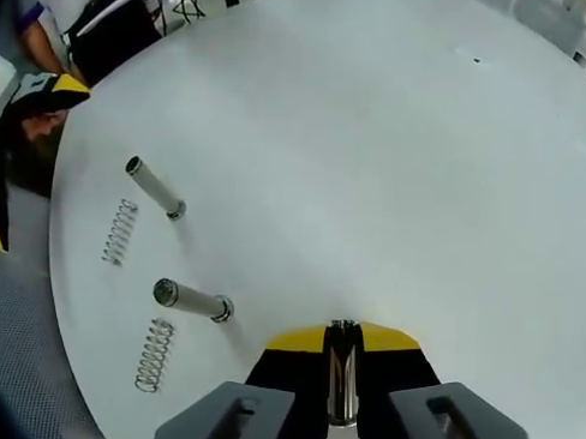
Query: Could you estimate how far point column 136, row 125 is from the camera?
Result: 24.5 cm
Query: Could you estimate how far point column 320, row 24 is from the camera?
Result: 31.1 cm
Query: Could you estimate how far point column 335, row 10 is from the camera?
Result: 34.8 cm
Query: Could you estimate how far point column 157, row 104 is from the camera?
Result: 25.6 cm
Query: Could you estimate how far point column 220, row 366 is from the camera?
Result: 12.6 cm
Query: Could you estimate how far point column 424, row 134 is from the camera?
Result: 18.1 cm
